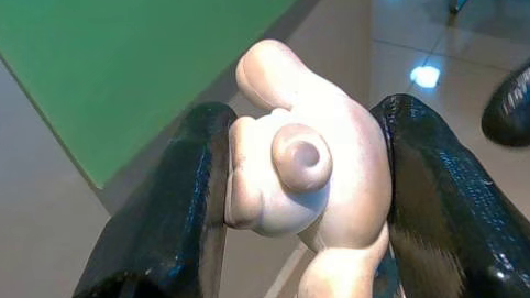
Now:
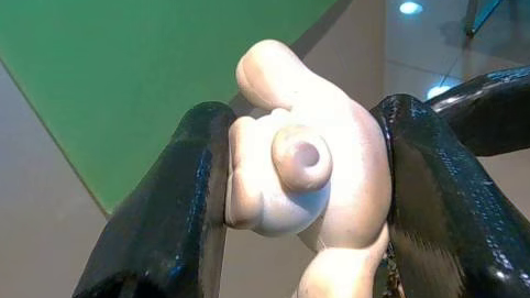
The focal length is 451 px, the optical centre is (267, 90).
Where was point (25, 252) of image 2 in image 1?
[13, 229]
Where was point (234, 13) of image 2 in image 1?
out of view
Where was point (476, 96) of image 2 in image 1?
moved
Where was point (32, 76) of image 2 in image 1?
[14, 45]
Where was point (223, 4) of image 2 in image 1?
out of view
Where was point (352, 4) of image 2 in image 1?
out of view
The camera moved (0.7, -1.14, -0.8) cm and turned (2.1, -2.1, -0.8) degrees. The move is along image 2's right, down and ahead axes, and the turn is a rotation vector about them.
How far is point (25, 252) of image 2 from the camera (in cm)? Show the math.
In image 1: (13, 229)
Lens distortion: small
Without the rotation = (13, 229) rotated by (-2.1, 2.1, 0.8) degrees = (30, 241)
Parallax in y = 241 - 252 = -11 px
Pixels from centre = 241 - 90 = 151 px
Depth = (focal length * move down - pixels from centre * move ahead) / parallax = (451 * (-1.14) - 151 * (-0.8)) / (-11) = (-514.14 - (-120.8)) / (-11) = -393.34 / (-11) = 35.8 cm
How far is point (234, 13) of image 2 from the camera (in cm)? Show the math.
In image 1: out of view, so can't triangulate
Depth by eye ~ 46.1 cm
